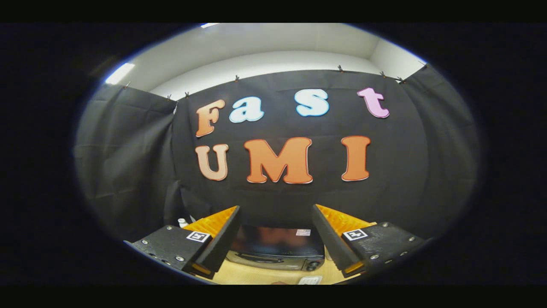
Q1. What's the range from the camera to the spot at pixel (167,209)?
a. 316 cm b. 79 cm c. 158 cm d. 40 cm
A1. b

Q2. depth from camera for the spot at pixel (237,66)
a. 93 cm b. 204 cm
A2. a

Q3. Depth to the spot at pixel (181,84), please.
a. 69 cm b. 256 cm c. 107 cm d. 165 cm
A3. c

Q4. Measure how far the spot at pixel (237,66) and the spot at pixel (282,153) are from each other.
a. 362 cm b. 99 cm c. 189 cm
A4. b

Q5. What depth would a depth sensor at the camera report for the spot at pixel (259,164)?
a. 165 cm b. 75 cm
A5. b

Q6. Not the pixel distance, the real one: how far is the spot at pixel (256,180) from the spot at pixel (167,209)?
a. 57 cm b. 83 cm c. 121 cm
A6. b

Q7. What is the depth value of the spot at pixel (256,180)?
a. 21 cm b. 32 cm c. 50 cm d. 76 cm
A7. d

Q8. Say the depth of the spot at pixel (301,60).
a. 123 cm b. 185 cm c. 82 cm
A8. c

